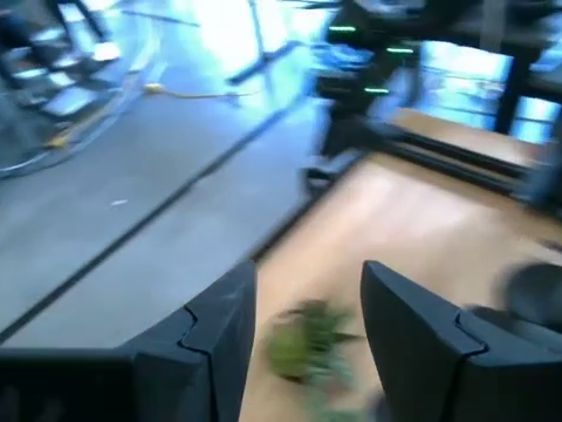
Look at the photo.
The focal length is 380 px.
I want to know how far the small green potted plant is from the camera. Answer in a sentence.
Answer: It's about 19.5 inches away.
